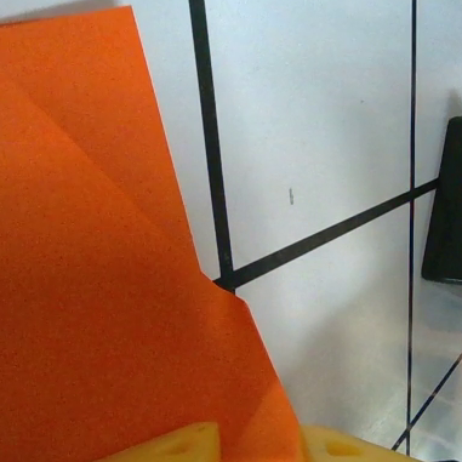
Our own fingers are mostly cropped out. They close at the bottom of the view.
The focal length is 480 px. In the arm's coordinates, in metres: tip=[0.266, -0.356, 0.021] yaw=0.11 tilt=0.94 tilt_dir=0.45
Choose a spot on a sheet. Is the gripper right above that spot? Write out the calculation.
Sheet: pixel (20, 281)
Going straight down, the gripper lands at: (230, 437)
Gap right in the image ≈ -0.038 m
Gap up in the image ≈ 0.038 m
Image right, in the arm's axes = (cos(yaw), sin(yaw)) = (cos(0.11), sin(0.11)) = (0.994, 0.110)
Image up, in the arm's axes = (-sin(yaw), cos(yaw)) = (-0.110, 0.994)
Move = gap right × image right + gap up × image up = -0.038 × (0.994, 0.110) + 0.038 × (-0.110, 0.994) = (-0.042, 0.034) m
Target = tip + move = (0.266, -0.356) + (-0.042, 0.034) = (0.224, -0.322) m
Distance to move = √((-0.042)² + 0.034²) = 0.054 m
Lined up (within 0.02 m)? 0.054 ≥ 0.02, so no
